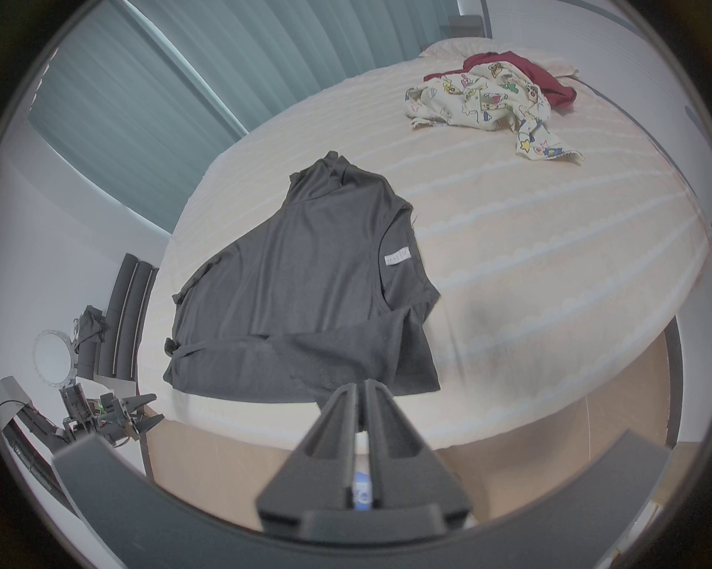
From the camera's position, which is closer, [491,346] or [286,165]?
[491,346]

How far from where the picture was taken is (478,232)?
212 millimetres

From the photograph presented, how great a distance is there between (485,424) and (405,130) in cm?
51.4

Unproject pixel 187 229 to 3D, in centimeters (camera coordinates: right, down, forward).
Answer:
(-70.6, -23.5, 62.8)

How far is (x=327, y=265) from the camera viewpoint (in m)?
0.270

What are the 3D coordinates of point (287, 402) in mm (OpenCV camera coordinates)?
(-87, 150, 215)

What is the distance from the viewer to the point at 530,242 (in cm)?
18.2

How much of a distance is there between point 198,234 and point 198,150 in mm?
1302

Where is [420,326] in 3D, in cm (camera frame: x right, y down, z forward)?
(6.2, 4.0, 17.7)

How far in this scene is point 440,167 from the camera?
0.270 metres

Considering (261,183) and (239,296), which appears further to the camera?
(261,183)

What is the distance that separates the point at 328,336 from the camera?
0.222 metres

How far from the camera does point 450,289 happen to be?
202 millimetres

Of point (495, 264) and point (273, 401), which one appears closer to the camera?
point (495, 264)

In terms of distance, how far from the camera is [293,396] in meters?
0.213

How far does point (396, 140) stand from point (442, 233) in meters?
0.258

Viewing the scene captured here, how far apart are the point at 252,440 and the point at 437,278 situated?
13.58 inches

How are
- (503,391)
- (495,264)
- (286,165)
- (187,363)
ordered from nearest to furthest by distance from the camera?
(503,391) < (495,264) < (187,363) < (286,165)

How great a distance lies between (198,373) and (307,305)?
278 millimetres

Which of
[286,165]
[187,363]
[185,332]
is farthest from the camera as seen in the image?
[286,165]

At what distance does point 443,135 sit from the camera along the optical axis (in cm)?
29.7

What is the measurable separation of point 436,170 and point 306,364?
344 millimetres

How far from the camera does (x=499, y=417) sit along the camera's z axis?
140 mm
